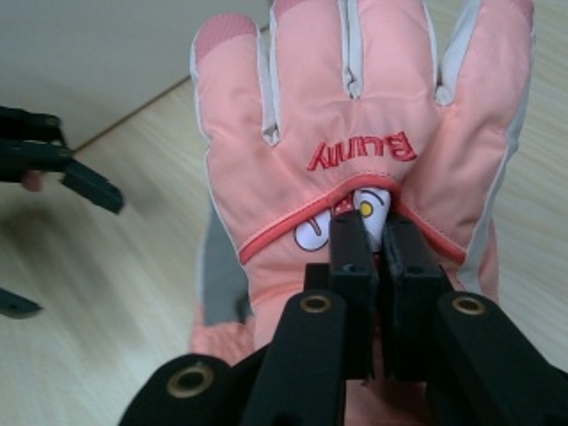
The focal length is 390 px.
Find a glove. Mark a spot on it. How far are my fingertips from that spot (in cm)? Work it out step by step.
Where the fingertips would meet: pixel (361, 235), depth ≈ 11.2 cm
Glove: pixel (341, 121), depth ≈ 10.9 cm
Ahead = object depth - fingertip depth = 10.9 - 11.2 = -0.3 cm
Right of the fingertips ≈ -0.6 cm
Down from the fingertips ≈ -3.2 cm
Straight-line distance = sqrt(ahead^2 + right^2 + down^2) = sqrt((-0.3)^2 + (-0.6)^2 + (-3.2)^2) = 3.3 cm
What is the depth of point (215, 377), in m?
0.055
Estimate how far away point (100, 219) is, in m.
0.303
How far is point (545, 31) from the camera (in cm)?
35.8
